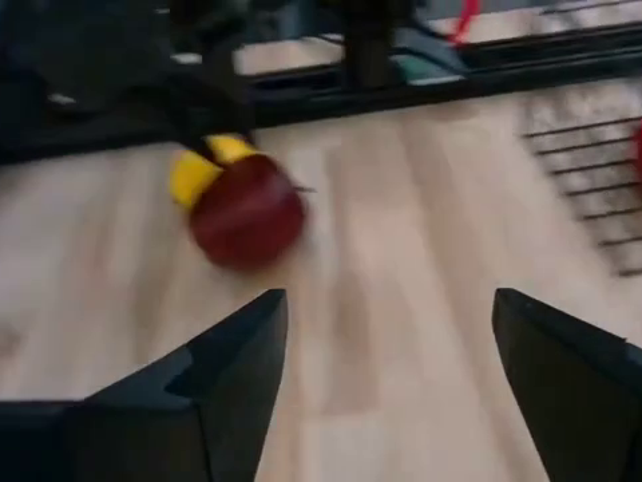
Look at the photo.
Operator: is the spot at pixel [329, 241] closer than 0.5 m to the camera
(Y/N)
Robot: Y
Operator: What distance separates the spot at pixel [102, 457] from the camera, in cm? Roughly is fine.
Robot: Approx. 4 cm
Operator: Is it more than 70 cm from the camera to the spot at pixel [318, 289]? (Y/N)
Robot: N
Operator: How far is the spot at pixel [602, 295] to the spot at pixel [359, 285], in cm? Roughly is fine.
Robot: Approx. 15 cm
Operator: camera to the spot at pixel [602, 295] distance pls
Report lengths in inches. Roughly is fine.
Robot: Approx. 10 in
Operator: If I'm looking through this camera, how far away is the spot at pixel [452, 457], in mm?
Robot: Approx. 204 mm
